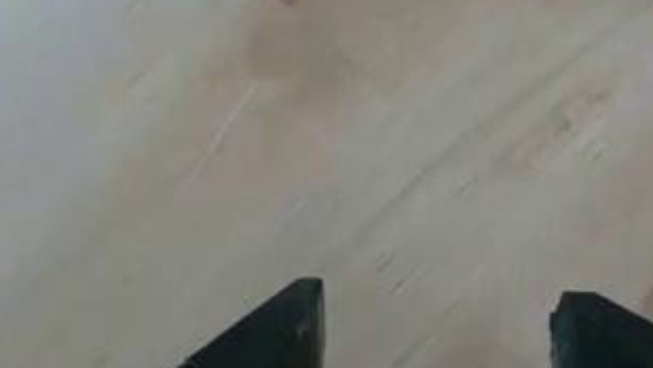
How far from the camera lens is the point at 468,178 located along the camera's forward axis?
0.501 ft

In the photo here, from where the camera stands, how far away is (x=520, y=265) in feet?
0.486

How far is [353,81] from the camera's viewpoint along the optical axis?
15.9 centimetres

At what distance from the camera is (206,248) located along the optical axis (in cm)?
15.2

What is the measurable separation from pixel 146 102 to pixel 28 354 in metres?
0.060

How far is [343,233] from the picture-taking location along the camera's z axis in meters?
0.152

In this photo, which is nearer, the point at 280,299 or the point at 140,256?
the point at 280,299

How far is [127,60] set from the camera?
0.162 meters

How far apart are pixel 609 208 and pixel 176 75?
10.3 centimetres

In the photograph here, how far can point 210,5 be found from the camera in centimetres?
16.4

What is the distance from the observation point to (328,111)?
15.7 cm

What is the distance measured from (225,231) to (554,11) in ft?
0.304

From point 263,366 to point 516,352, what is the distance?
0.086 metres

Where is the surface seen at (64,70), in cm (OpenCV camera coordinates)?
(-6.0, -2.6, 16.2)

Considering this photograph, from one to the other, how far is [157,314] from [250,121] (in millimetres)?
47

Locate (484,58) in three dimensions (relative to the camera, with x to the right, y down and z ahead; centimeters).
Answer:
(3.7, -2.9, 15.8)

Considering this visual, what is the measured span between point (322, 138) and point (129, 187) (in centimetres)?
4.4

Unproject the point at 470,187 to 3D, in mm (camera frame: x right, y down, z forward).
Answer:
(33, 1, 152)

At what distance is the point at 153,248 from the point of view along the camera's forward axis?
0.153 metres

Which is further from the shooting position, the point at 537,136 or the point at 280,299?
the point at 537,136

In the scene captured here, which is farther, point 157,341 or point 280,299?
point 157,341
